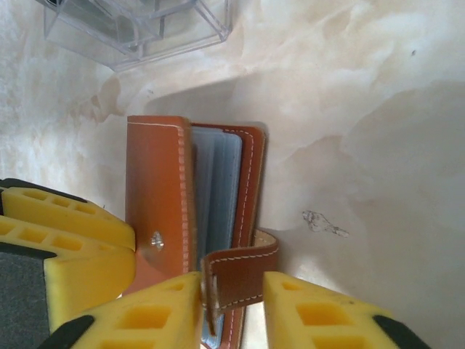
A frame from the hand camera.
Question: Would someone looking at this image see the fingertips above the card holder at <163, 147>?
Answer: No.

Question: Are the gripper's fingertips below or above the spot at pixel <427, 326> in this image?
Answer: Above.

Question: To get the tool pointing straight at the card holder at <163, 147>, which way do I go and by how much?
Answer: Left: 0.027 meters and up: 0.035 meters.

